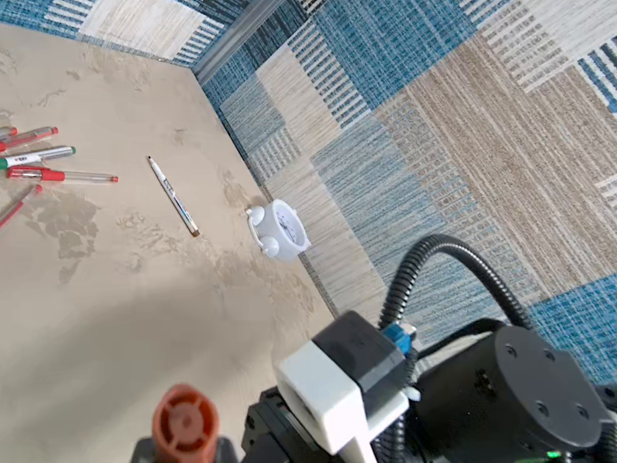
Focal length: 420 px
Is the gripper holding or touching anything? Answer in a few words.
Nothing that can be seen

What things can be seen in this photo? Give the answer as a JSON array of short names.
["pens", "small white clock", "table", "patterned carpet", "robot gripper parts", "black ribbed cable"]

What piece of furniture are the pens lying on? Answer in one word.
Table

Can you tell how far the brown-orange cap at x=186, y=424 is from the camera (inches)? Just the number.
3.0

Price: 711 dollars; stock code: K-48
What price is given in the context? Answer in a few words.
711 dollars

